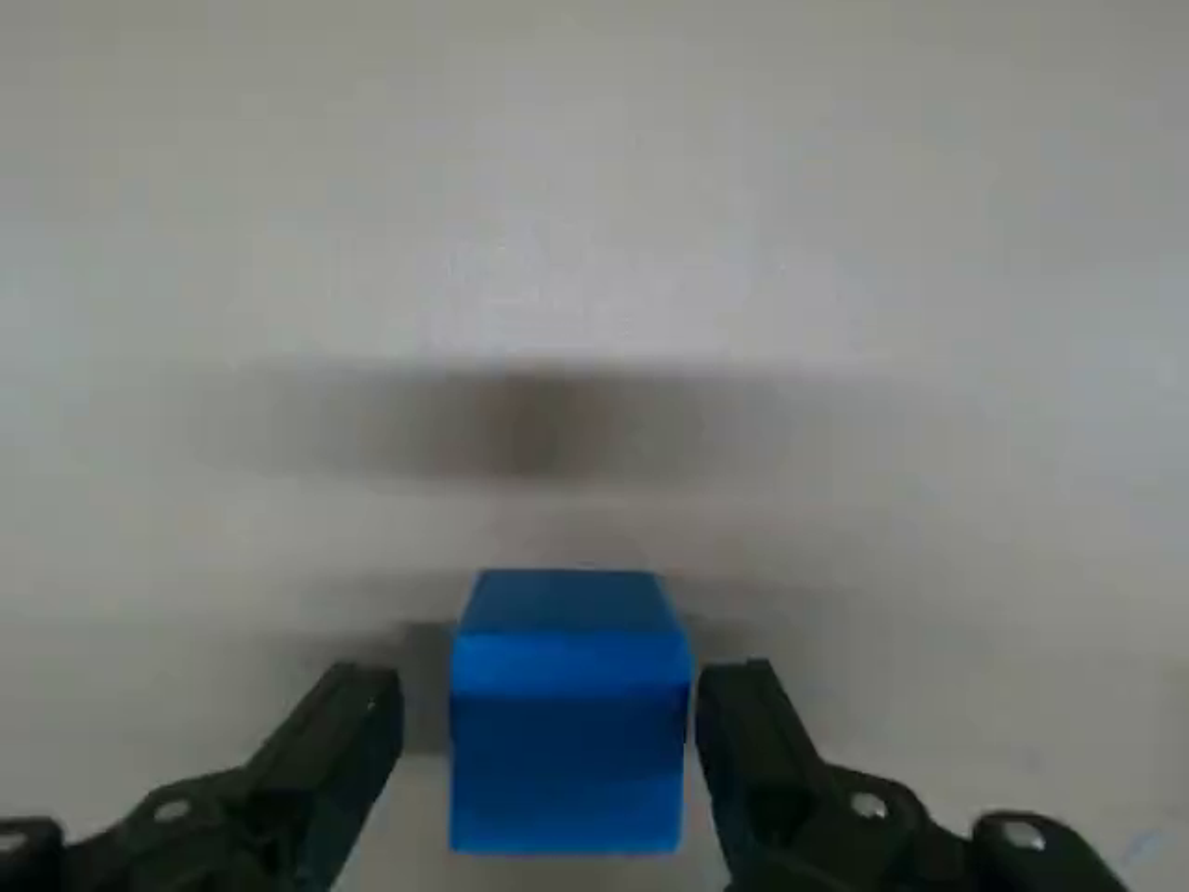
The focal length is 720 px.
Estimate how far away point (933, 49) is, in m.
0.18
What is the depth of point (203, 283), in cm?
18.1
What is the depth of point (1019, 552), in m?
0.20
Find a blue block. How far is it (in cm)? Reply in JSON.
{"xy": [571, 668], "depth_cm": 14.5}
